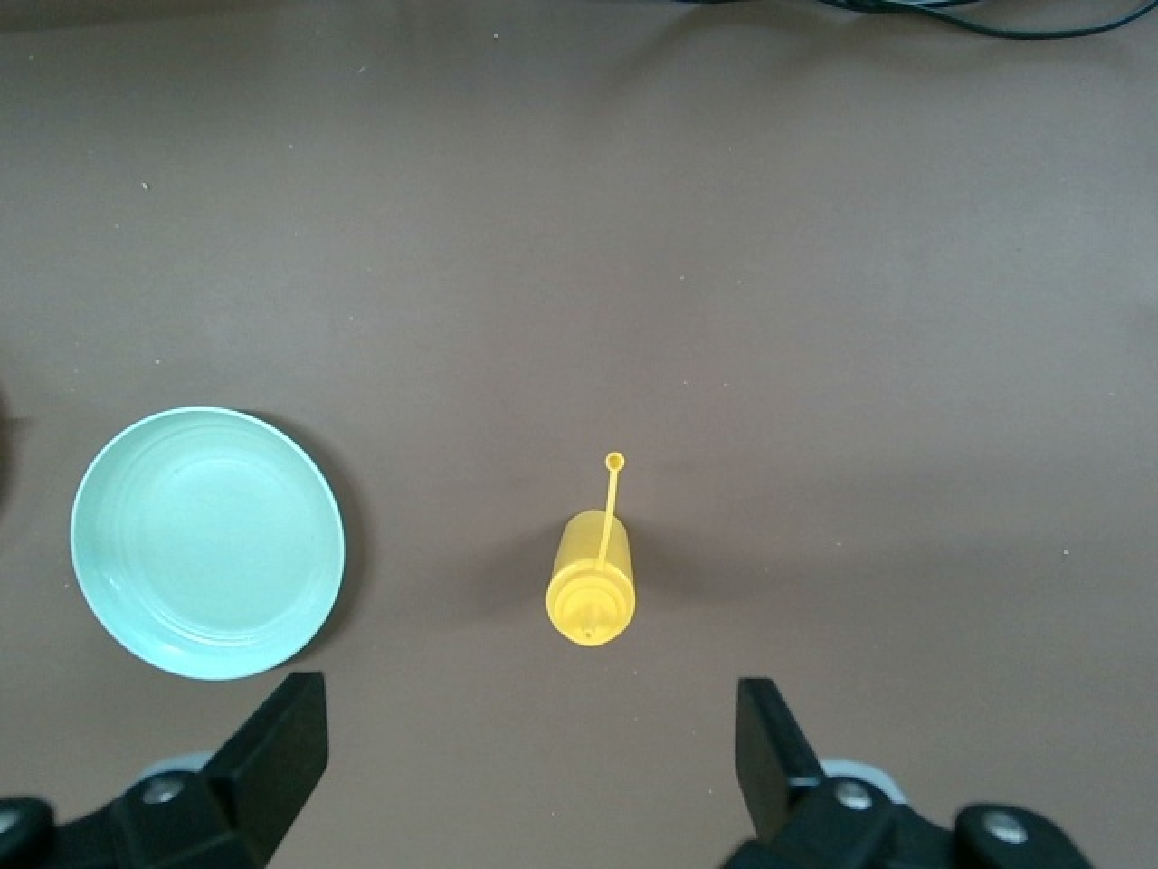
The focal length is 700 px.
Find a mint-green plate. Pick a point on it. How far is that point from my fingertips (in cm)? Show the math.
Where the fingertips would meet: pixel (537, 692), depth: about 16.4 cm
Mint-green plate: pixel (207, 524), depth: about 51.4 cm
Ahead = object depth - fingertip depth = 51.4 - 16.4 = 35.0 cm
Right of the fingertips: about -26.7 cm
Down from the fingertips: about 0.4 cm
Total distance = sqrt(ahead^2 + right^2 + down^2) = sqrt(35.0^2 + (-26.7)^2 + 0.4^2) = 44.0 cm
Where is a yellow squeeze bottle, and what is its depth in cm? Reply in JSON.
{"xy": [592, 580], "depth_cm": 36.5}
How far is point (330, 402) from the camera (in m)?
0.509
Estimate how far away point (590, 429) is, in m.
0.506
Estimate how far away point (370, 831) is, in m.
0.540
